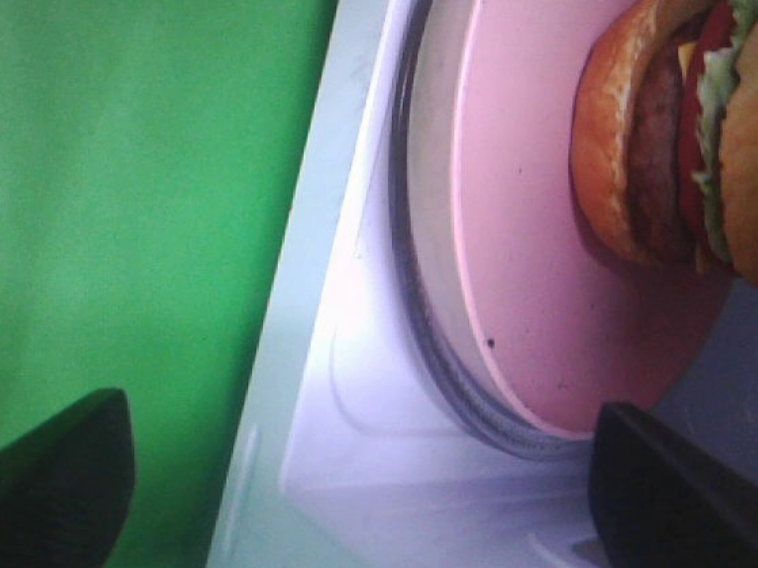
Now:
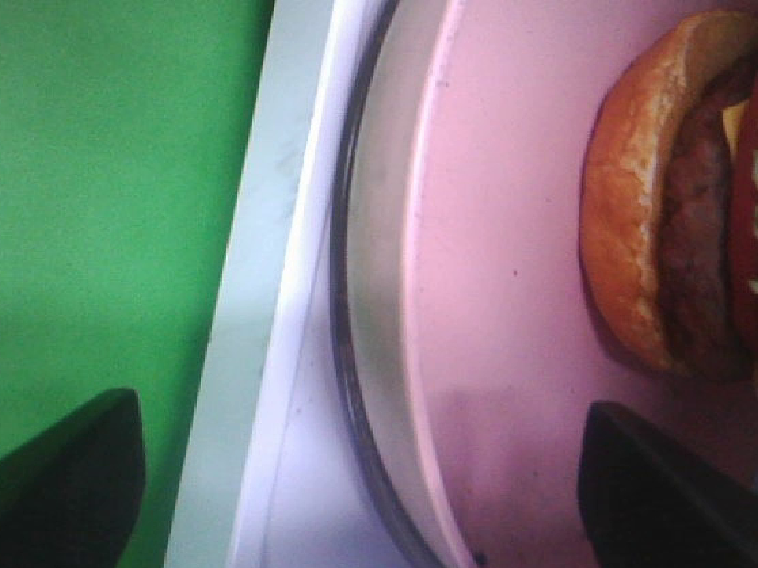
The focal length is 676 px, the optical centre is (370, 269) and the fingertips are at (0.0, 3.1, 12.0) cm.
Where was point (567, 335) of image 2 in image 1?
[557, 227]
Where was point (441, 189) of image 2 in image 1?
[476, 92]
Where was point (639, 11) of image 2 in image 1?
out of view
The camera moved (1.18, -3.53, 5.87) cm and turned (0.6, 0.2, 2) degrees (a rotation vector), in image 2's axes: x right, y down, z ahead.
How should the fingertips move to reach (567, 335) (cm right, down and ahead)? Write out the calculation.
Match in image 1: (557, 227)
Lens distortion: small
With the camera's turn undone = (557, 227) rotated by (-0.6, -0.2, -2) degrees = (553, 228)
Shift in y = 228 - 335 = -107 px
Pixels from centre = 228 - 269 = -41 px
Depth = (focal length · move down - pixels from centre · move ahead) / shift = (676 · (-3.53) - (-41) · 5.87) / (-107) = (-2386.28 - (-240.67)) / (-107) = -2145.61 / (-107) = 20.1 cm
Right of the camera = (x - centre x) · depth / focal length = (567 - 370) · 20.1 / 676 = 5.9 cm
Down from the camera = (y - centre y) · depth / focal length = (335 - 269) · 20.1 / 676 = 2.0 cm
From the fingertips = (right, down, depth) - fingertips = (5.9, 2.0, 20.1) - (0.0, 3.1, 12.0) = (5.9, -1.1, 8.1) cm
Between the fingers? no
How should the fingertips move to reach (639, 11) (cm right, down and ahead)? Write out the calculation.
Match in image 1: out of view, so can't triangulate
Depth ≈ 20.4 cm
Right of the camera = (x - centre x) · depth / focal length = (639 - 370) · 20.4 / 676 = 8.1 cm
Down from the camera = (y - centre y) · depth / focal length = (11 - 269) · 20.4 / 676 = -7.8 cm
From the fingertips = (right, down, depth) - fingertips = (8.1, -7.8, 20.4) - (0.0, 3.1, 12.0) = (8.1, -10.9, 8.4) cm
Between the fingers? no
